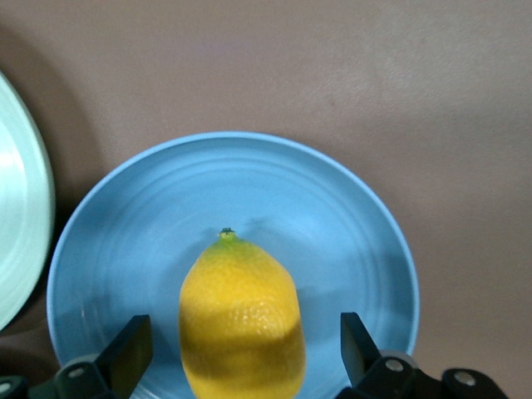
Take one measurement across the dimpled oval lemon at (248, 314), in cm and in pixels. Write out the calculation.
Actual size ~ 5.5 cm
Endpoints: (179, 314), (300, 314)
Size in the image = 300 - 179 = 121 px
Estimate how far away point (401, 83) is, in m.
0.174
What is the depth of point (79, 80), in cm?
17.2
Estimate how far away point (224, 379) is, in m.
0.130
